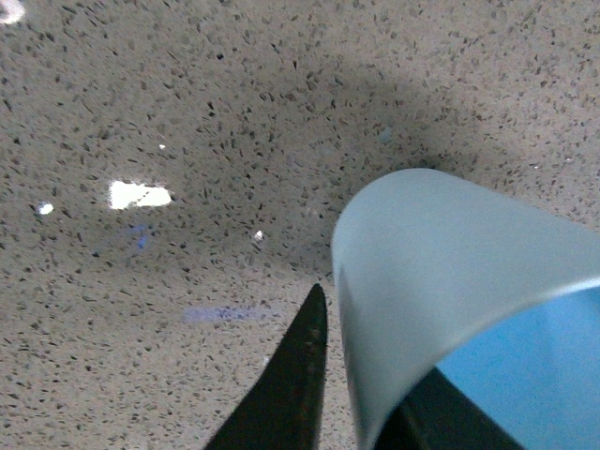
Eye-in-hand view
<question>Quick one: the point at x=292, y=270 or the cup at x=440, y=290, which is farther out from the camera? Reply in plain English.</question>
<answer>The point at x=292, y=270 is deeper.</answer>
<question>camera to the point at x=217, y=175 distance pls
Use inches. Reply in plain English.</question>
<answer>It's 5.1 inches away.</answer>
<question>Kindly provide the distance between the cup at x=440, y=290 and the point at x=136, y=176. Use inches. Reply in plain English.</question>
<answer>Around 4.0 inches.</answer>
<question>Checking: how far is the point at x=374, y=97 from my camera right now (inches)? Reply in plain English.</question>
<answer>Somewhere near 5.3 inches.</answer>
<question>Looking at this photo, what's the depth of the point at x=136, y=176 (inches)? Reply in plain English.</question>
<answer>Somewhere near 4.9 inches.</answer>
